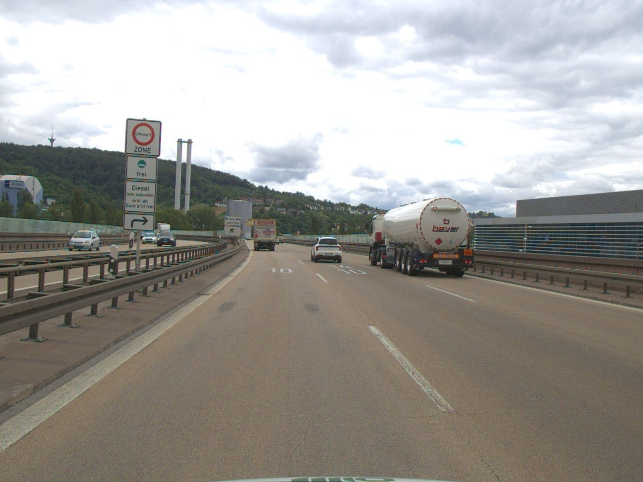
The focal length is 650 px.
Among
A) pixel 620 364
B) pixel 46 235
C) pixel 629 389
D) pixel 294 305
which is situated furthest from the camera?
pixel 46 235

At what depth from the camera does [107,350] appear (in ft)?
28.8

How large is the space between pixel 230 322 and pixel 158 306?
2.40 m

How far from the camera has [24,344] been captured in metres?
8.24

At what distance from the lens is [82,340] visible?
29.7ft

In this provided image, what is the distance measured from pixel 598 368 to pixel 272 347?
14.3 ft

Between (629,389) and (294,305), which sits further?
(294,305)

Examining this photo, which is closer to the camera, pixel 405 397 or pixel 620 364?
pixel 405 397

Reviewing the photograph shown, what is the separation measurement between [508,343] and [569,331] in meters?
2.16

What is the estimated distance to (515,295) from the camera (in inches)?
790

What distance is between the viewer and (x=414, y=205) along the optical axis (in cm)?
3192

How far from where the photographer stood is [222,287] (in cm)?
2040

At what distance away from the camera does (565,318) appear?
45.4 feet

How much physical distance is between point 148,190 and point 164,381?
950cm

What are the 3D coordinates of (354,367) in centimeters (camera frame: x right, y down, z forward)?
(41, 150, 810)

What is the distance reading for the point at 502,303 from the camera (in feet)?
56.5

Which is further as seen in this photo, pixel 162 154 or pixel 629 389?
pixel 162 154

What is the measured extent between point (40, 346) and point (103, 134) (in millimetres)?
8220

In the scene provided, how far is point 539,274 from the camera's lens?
25.7 metres

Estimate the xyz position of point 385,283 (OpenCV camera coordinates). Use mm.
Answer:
(2364, 1518, 24173)

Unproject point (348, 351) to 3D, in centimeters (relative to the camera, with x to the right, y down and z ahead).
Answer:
(38, 149, 916)

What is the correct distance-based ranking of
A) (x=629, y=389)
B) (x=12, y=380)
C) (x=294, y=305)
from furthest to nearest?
1. (x=294, y=305)
2. (x=629, y=389)
3. (x=12, y=380)

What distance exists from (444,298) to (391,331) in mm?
7548
